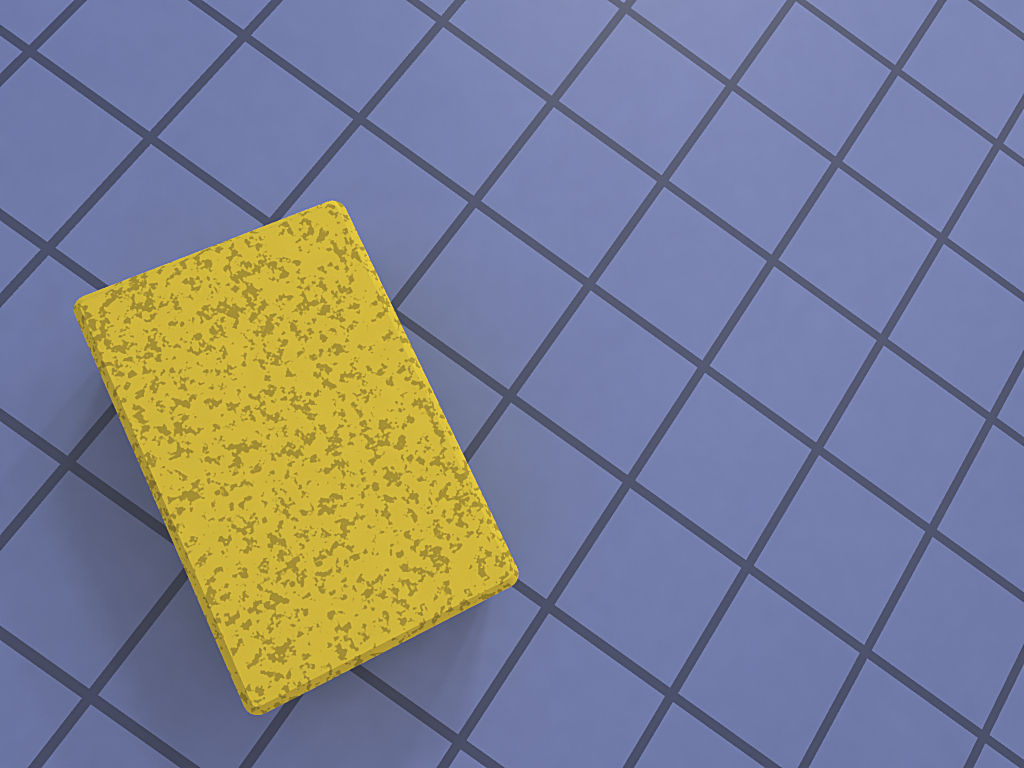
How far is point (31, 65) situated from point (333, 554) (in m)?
0.165

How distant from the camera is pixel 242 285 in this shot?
205 mm

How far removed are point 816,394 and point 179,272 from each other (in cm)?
17.9

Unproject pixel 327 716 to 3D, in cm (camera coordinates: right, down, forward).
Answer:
(-4.7, 8.4, 22.5)

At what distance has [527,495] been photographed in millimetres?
244

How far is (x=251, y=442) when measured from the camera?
19.9 centimetres

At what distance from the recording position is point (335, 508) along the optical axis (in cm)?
19.9

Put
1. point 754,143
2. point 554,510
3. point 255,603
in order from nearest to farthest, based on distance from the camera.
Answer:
point 255,603 → point 554,510 → point 754,143

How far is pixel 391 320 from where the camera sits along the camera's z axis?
8.23 inches

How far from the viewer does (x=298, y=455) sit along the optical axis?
0.200m

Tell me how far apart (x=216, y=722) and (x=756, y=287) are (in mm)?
191

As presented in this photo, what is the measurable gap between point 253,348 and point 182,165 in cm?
7.7

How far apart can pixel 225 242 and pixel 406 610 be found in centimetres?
9.5

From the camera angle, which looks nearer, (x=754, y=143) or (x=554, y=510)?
(x=554, y=510)

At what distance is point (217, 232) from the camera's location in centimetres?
24.5

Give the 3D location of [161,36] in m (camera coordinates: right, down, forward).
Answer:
(-0.100, -0.099, 0.254)

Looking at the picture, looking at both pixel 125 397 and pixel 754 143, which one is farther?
pixel 754 143

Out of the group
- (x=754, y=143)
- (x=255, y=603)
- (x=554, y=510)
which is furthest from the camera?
(x=754, y=143)

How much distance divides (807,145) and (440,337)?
132 mm

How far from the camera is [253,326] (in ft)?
0.668

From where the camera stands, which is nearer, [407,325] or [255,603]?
[255,603]

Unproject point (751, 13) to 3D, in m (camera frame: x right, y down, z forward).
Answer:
(0.077, -0.119, 0.286)

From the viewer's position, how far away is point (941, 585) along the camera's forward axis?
257mm
